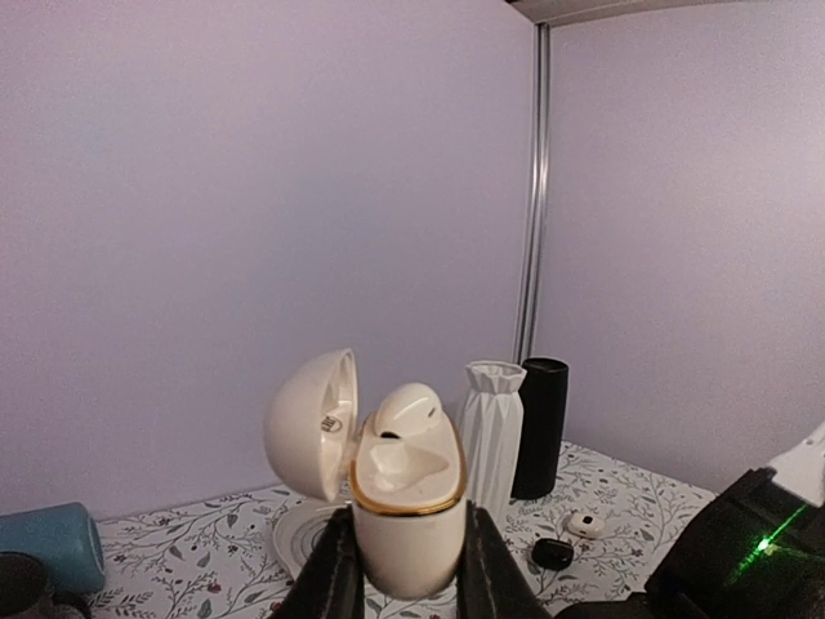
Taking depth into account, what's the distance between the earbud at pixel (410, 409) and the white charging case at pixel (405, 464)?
Approximately 1.5 cm.

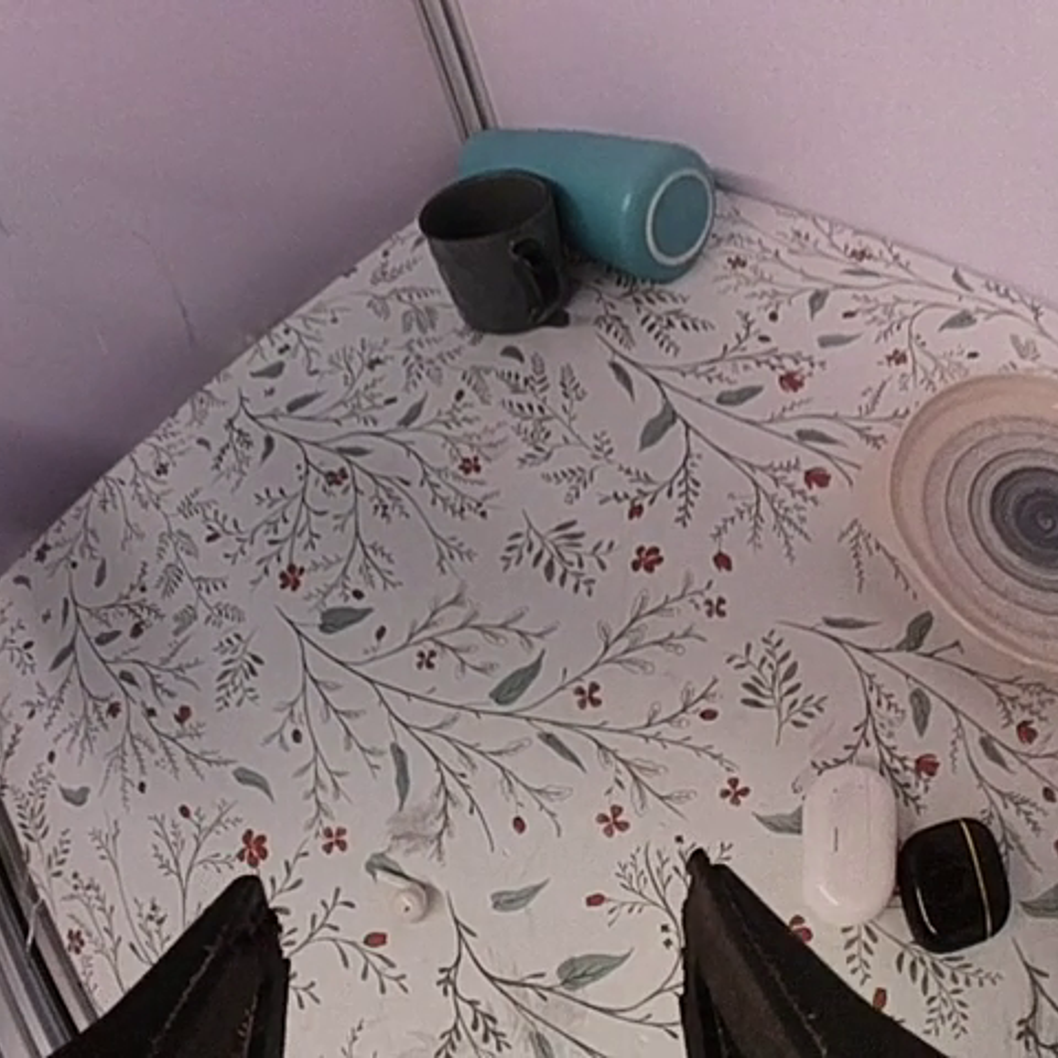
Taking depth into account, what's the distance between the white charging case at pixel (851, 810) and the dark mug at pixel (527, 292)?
Approximately 36.3 cm.

